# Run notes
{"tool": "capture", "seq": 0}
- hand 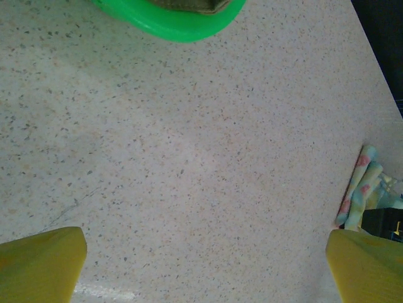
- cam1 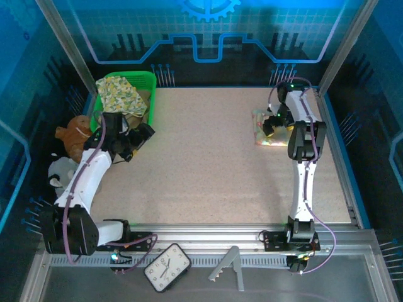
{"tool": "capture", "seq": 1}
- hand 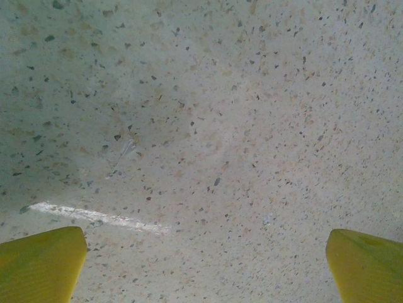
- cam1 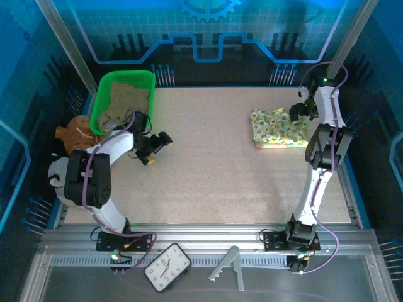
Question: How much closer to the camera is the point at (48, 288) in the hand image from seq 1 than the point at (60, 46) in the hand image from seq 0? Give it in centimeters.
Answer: 11.9 cm

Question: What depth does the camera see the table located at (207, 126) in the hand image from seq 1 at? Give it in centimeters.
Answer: 12.8 cm

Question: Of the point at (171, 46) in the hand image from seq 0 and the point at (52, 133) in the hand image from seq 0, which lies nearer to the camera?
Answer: The point at (52, 133) in the hand image from seq 0

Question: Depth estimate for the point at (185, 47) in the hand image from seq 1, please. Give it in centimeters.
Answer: 10.7 cm

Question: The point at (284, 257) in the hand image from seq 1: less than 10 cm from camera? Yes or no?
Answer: No

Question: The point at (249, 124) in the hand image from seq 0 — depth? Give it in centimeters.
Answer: 32.1 cm

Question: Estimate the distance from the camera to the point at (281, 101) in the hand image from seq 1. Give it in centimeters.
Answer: 14.4 cm

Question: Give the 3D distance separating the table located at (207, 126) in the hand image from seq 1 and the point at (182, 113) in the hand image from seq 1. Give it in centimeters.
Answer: 1.7 cm

